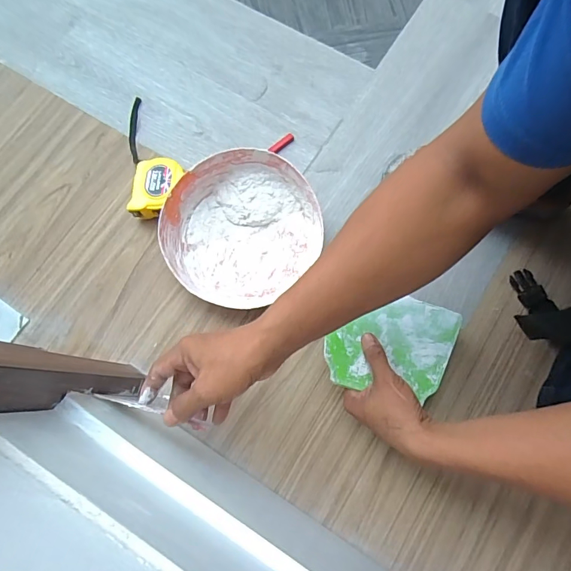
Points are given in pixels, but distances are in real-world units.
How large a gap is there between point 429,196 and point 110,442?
1.099 ft

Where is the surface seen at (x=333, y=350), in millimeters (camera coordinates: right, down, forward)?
(57, 77, 493)

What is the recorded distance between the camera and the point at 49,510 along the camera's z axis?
229 millimetres

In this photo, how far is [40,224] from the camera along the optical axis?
59.9 cm

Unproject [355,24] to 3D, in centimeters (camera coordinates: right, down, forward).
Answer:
(11.3, -42.3, 67.3)

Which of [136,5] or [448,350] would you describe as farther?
[136,5]

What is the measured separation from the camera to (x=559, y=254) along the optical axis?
570 millimetres

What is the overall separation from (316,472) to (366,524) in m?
0.081

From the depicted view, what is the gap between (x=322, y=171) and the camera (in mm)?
611

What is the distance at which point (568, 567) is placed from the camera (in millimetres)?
481

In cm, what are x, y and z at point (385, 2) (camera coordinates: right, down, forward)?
(16.3, -46.3, 67.7)

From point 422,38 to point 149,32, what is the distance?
0.440 metres

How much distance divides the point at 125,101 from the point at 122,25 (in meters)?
0.142

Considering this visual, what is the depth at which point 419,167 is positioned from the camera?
343 millimetres

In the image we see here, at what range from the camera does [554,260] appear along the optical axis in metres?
0.568

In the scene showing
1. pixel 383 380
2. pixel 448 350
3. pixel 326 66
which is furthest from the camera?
pixel 326 66

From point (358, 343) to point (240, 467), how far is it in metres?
0.213

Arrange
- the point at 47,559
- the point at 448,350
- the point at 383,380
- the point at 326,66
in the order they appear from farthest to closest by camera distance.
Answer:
the point at 326,66, the point at 448,350, the point at 383,380, the point at 47,559

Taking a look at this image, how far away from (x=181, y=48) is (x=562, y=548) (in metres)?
0.866

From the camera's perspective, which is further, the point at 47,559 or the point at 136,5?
the point at 136,5

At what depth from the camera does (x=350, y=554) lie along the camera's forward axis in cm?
45.7

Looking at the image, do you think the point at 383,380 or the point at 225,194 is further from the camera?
the point at 225,194

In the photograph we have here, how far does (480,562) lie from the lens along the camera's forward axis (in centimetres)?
48.2
